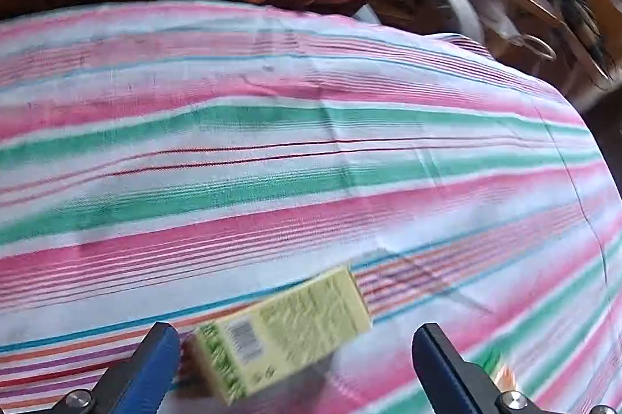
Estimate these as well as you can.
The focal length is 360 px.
What vertical direction in the picture is the striped cloth @ <210, 149> from the packet, up or down?
up
Given the striped cloth @ <210, 149>, is the packet left or right of it in the image?
right
Based on the photo, is the small yellow-green box @ <282, 332> narrow enough to grip with fingers that open to 50 millimetres?
yes
